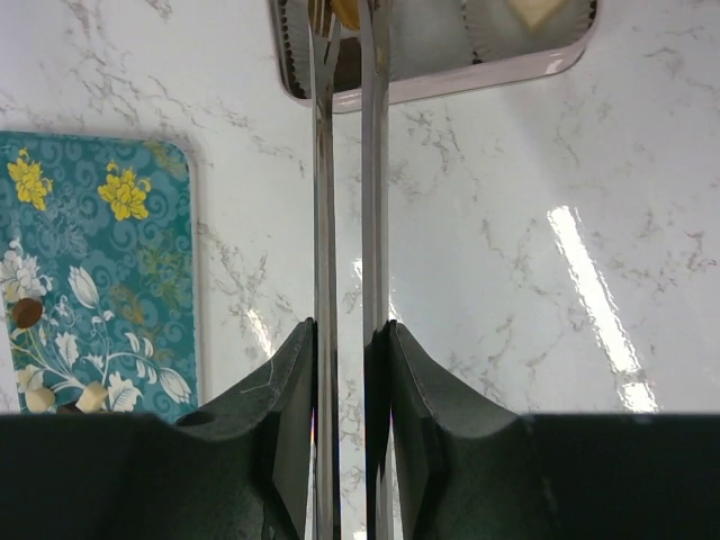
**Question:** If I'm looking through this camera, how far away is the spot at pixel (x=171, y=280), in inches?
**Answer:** 16.1 in.

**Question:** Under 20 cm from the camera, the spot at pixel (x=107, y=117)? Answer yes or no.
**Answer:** No.

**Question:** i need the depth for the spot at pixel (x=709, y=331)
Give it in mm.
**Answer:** 273 mm.

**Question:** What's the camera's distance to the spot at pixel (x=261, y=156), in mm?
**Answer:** 354 mm.

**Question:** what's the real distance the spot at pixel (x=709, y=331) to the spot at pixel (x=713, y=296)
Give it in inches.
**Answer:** 0.9 in.

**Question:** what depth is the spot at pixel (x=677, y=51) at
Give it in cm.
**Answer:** 24.8 cm.

